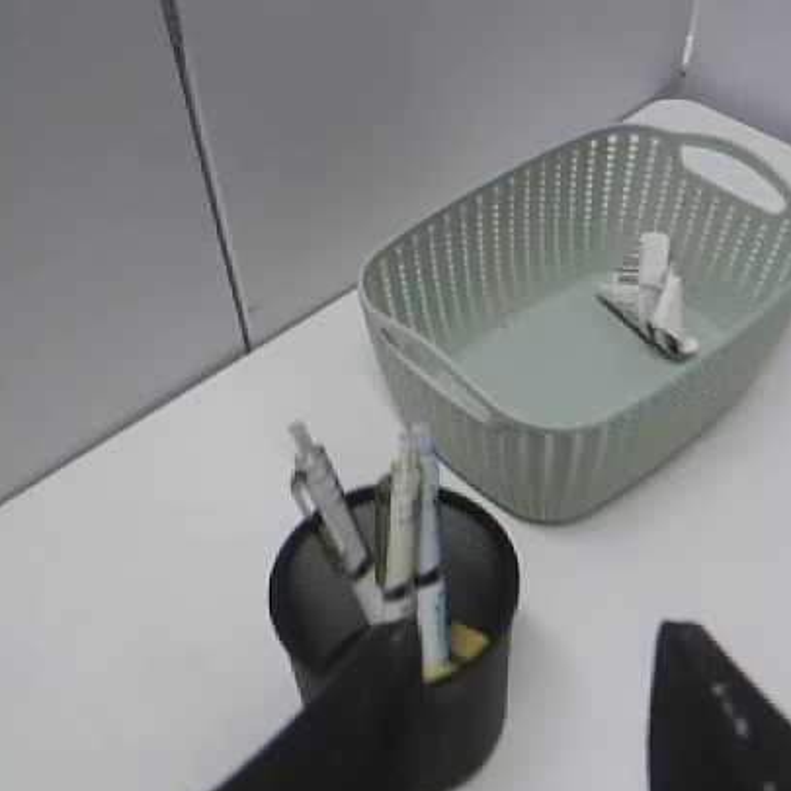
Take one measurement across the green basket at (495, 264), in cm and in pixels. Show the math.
Physical size ≈ 17.0 cm
Edges: (509, 172), (695, 437)
Apparent size = √((695 − 509)² + (437 − 172)²) = 324 px
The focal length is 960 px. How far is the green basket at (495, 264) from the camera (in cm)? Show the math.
Distance from the camera = focal length × physical size / apparent size = 960 × 17.0 / 324 = 50.4 cm
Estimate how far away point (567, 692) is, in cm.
40.0
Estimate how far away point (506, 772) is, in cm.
37.8
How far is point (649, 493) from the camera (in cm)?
46.6
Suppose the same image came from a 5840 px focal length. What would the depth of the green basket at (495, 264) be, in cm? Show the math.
Distance from the camera = focal length × physical size / apparent size = 5840 × 17.0 / 324 = 306.4 cm
